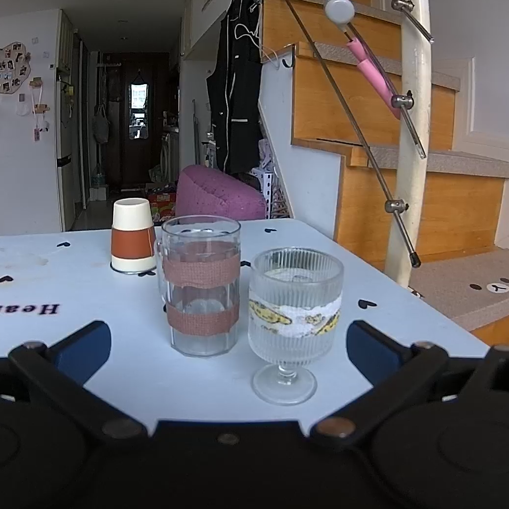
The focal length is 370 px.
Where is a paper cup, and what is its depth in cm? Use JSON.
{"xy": [132, 219], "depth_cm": 52.6}
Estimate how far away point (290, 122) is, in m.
0.869
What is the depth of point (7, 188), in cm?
258.2
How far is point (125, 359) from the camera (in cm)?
33.9
